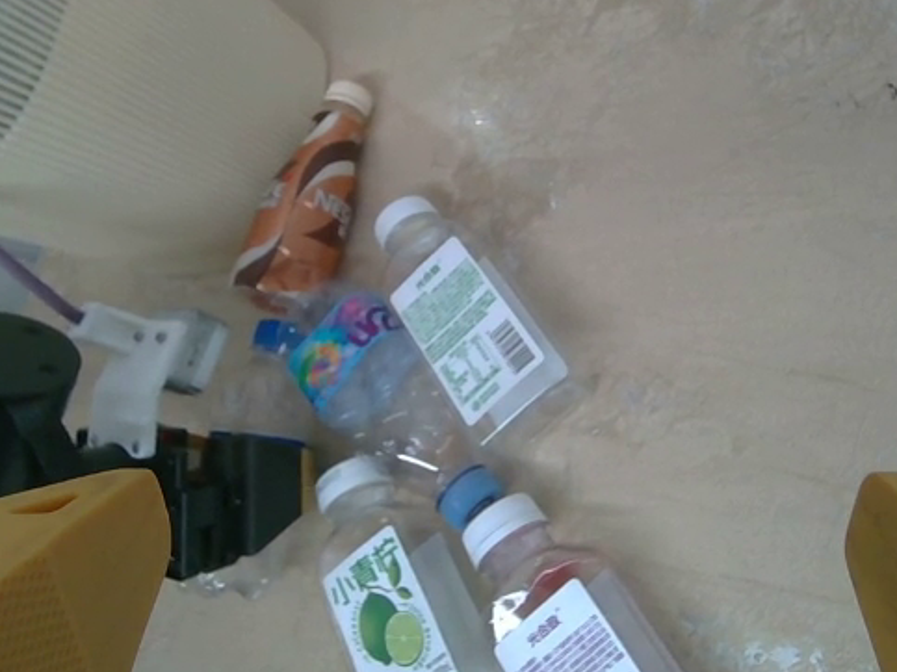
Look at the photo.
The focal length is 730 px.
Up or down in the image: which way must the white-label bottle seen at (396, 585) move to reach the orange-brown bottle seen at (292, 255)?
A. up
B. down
A. up
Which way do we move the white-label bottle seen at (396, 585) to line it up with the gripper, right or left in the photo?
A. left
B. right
B. right
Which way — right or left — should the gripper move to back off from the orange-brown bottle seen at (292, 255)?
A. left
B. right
B. right
